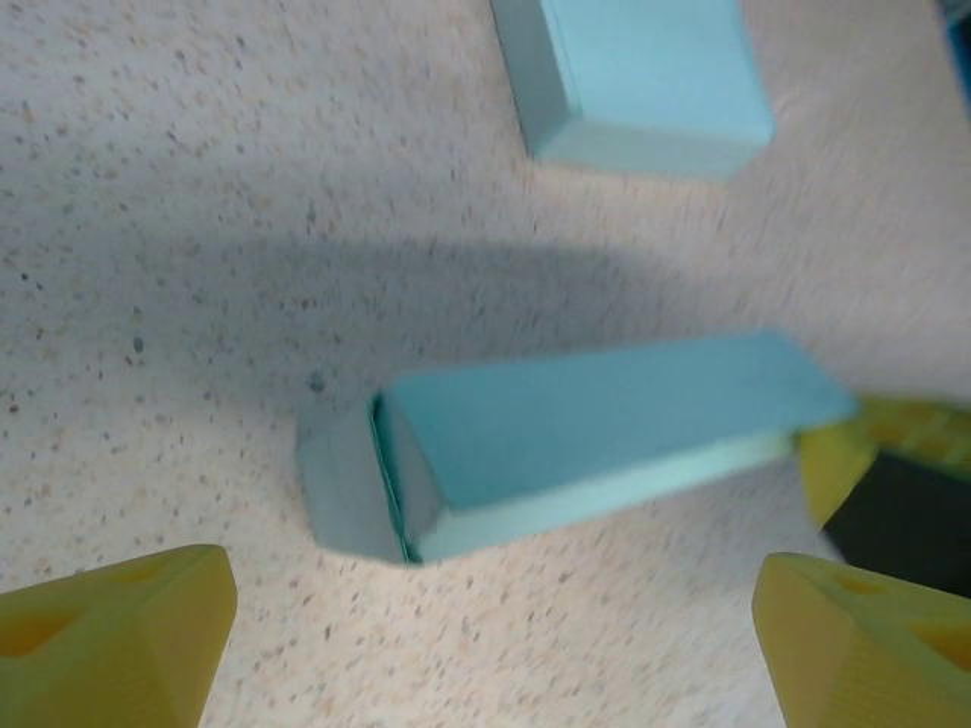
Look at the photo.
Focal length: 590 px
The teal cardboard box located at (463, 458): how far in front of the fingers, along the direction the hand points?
3.9 cm
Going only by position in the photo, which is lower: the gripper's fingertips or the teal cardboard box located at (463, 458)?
the gripper's fingertips
